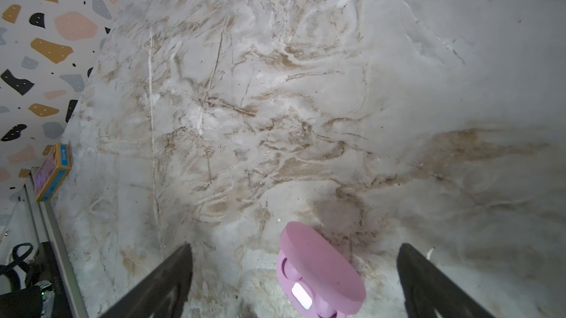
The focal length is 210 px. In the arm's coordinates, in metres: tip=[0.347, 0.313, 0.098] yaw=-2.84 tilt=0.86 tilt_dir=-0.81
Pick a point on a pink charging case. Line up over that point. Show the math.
Pink charging case: pixel (321, 283)
Going straight down, the gripper lands at: (338, 233)
Gap right in the picture ≈ 0.004 m
Gap up in the picture ≈ -0.017 m
Picture right, in the arm's axes = (cos(yaw), sin(yaw)) = (cos(-2.84), sin(-2.84)) = (-0.955, -0.297)
Picture up, in the arm's axes = (-sin(yaw), cos(yaw)) = (0.297, -0.955)
Move = gap right × picture right + gap up × picture up = 0.004 × (-0.955, -0.297) + (-0.017) × (0.297, -0.955) = (-0.009, 0.015) m
New position = tip + move = (0.347, 0.313) + (-0.009, 0.015) = (0.338, 0.328) m
Distance to move = √((-0.009)² + 0.015²) = 0.017 m
Already lined up (within 0.02 m)? 0.017 < 0.02, so yes
